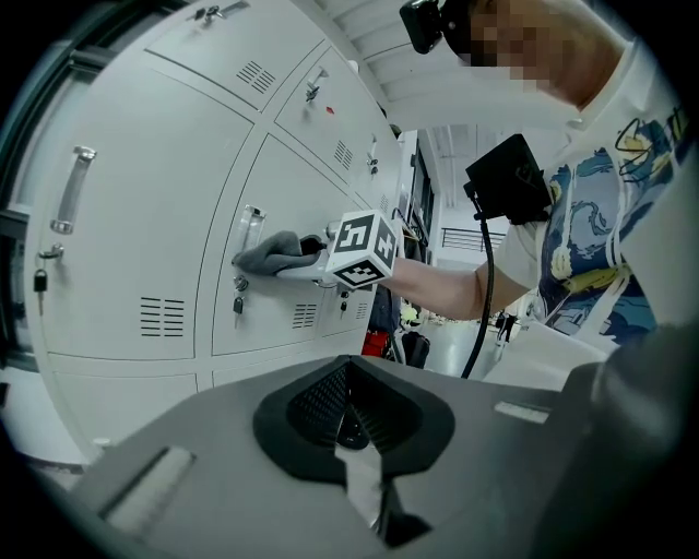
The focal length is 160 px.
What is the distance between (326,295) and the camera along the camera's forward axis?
43.9 centimetres

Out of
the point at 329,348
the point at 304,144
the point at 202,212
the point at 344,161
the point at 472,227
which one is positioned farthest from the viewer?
the point at 472,227

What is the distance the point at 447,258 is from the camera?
596.8cm

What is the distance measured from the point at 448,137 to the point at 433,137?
426 mm

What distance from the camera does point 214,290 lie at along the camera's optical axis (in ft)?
0.723

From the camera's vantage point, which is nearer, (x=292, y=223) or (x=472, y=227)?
(x=292, y=223)

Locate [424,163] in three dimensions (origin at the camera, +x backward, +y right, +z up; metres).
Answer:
(-4.277, 2.296, 3.545)

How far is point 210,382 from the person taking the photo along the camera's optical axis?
0.709 ft

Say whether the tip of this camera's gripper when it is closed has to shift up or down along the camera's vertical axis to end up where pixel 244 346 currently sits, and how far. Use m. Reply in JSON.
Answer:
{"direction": "down", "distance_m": 0.081}

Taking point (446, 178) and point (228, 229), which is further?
point (446, 178)

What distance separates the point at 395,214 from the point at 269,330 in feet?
4.372

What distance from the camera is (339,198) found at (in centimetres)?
41.7

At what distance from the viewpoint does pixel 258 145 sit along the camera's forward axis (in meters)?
0.223

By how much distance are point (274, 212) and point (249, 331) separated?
23.2 centimetres

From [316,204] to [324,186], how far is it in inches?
2.23

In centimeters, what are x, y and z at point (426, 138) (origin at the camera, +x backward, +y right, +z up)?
(-335.2, 200.5, 366.9)

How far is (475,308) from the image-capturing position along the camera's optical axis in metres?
0.287

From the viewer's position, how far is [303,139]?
289 mm

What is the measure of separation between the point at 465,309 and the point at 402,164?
233.3cm

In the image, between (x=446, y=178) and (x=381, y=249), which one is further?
(x=446, y=178)

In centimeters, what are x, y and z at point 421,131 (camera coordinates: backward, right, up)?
(-323.8, 182.3, 376.3)

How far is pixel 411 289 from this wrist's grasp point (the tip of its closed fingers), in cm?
21.5

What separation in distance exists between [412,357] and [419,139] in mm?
5063

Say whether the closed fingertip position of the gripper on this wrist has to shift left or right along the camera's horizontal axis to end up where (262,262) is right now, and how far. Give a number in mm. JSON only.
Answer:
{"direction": "left", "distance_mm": 146}

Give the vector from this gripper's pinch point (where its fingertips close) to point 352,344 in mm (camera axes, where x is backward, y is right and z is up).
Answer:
(-497, -1, -207)

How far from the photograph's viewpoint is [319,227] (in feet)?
1.253

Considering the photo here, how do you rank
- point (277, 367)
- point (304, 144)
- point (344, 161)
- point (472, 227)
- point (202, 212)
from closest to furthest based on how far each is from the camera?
point (202, 212) < point (304, 144) < point (277, 367) < point (344, 161) < point (472, 227)
